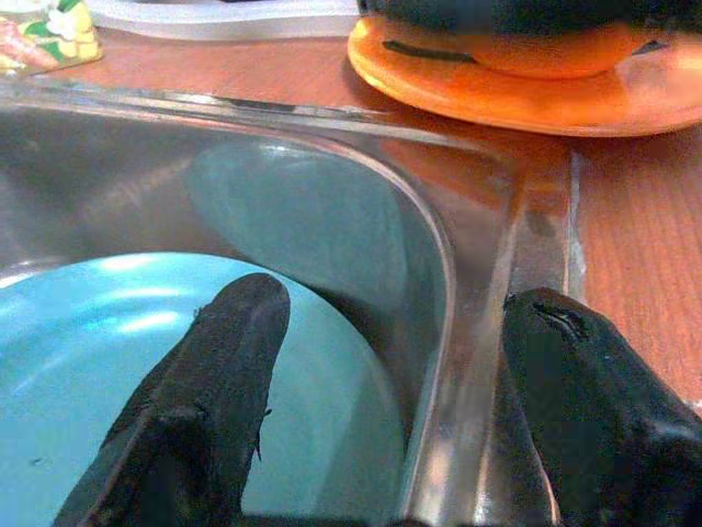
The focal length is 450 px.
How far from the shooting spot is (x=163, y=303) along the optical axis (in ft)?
0.854

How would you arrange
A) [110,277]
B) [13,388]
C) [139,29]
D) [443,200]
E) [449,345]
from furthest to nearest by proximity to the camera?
[139,29] > [110,277] > [13,388] > [443,200] > [449,345]

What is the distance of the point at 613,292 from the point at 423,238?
0.066m

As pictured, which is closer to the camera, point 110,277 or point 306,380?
point 306,380

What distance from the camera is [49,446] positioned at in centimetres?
20.1

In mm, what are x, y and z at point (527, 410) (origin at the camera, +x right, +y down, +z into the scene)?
(34, 28, 87)

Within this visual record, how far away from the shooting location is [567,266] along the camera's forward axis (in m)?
0.142

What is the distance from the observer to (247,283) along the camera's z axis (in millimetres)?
94

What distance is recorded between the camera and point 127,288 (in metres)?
0.261

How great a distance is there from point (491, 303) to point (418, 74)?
15.9 cm

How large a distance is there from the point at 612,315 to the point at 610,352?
7.2 centimetres

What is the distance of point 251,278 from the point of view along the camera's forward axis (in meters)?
0.099

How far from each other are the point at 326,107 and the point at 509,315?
18.3 cm

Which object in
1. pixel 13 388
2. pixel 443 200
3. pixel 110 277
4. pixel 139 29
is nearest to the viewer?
pixel 443 200

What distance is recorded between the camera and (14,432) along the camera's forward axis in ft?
0.668

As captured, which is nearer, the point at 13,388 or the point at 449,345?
the point at 449,345

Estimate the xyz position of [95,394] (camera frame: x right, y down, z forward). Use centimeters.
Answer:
(-12.9, 6.4, 22.0)

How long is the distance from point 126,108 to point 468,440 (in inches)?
10.41

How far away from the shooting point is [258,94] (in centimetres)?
27.3

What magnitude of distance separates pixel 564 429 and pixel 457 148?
15.0cm

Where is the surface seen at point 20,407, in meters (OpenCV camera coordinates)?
(-0.160, 0.067, 0.211)

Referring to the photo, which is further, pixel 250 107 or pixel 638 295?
pixel 250 107

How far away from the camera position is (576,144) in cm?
20.3
